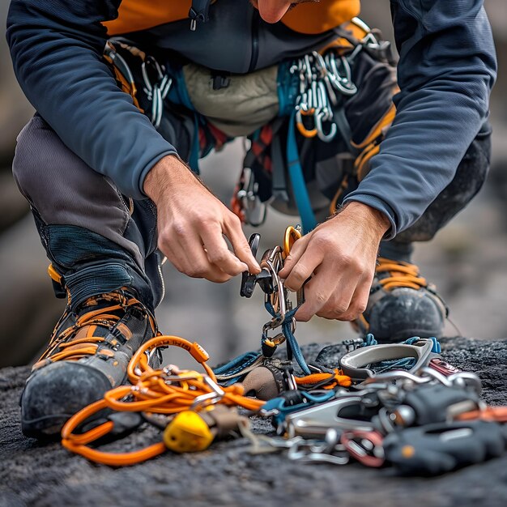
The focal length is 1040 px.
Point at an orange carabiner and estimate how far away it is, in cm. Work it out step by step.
Pixel: (290, 239)
Edge pixels: (283, 257), (294, 227)
Size in the image = √((294 - 283)² + (257 - 227)²) = 32 px
True size ≈ 3.9 cm
Distance = focal length · true size / size in the image = 1040 · 3.9 / 32 = 126.8 cm
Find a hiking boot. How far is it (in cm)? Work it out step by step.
Pixel: (84, 360)
Edge pixels: (23, 432), (136, 299)
Size in the image = √((136 - 23)² + (432 - 299)²) = 175 px
True size ≈ 20.0 cm
Distance = focal length · true size / size in the image = 1040 · 20.0 / 175 = 118.9 cm
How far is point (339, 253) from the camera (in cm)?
116.9
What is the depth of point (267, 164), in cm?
172.8
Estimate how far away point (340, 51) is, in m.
1.635
